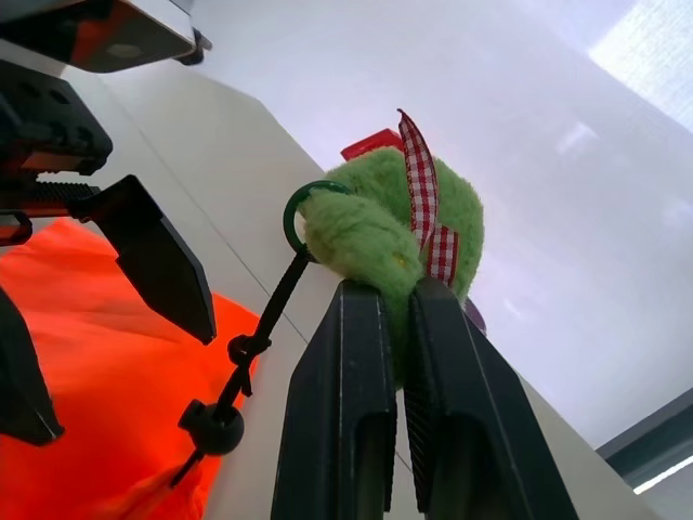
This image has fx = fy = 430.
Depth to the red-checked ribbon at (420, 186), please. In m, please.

I'd estimate 0.107 meters.

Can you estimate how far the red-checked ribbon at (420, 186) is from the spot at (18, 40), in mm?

Looks like 110 millimeters.

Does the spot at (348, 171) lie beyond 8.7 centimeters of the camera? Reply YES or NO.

YES

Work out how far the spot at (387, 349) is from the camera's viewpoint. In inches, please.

Maybe 2.7 inches.

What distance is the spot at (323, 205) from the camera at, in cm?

The depth is 9.7 centimeters.

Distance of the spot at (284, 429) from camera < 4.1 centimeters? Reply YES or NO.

NO

